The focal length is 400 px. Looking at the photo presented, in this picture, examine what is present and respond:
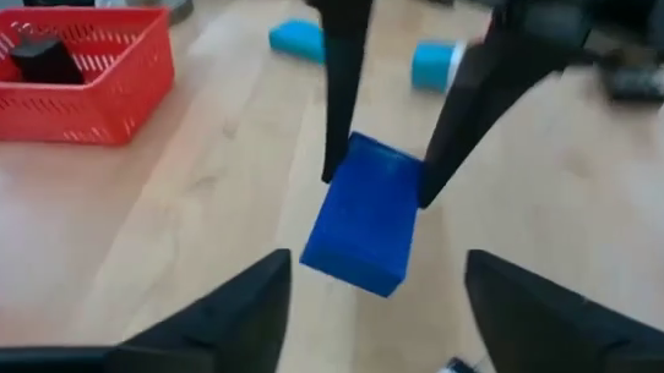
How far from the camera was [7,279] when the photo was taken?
216mm

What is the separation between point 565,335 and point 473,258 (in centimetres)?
3.8

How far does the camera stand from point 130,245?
225 mm

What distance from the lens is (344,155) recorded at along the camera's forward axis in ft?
0.506

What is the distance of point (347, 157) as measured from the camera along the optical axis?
0.156 metres

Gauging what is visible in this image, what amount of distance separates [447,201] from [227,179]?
0.137 m

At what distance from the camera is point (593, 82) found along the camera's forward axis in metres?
0.296

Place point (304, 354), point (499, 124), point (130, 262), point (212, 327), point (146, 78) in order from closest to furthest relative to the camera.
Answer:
1. point (212, 327)
2. point (304, 354)
3. point (130, 262)
4. point (499, 124)
5. point (146, 78)

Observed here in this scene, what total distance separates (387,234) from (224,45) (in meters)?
0.309

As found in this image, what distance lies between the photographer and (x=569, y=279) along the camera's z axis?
0.620 ft

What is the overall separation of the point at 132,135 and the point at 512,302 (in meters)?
0.285

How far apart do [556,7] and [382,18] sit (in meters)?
0.292

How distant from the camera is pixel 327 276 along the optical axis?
201 millimetres

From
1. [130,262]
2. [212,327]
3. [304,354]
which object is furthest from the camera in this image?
[130,262]

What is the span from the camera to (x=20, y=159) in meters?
0.285

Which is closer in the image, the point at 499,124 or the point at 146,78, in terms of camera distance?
the point at 499,124

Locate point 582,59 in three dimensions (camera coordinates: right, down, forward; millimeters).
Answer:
(80, -40, 124)

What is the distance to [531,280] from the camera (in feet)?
0.272

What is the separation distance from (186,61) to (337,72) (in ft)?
0.892

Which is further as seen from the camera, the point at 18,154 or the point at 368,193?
the point at 18,154

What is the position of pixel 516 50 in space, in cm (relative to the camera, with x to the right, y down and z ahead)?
(5.9, -4.4, 12.6)

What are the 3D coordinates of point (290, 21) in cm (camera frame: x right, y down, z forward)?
(-3.7, -15.0, 36.3)

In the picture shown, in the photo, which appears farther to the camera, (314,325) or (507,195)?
(507,195)
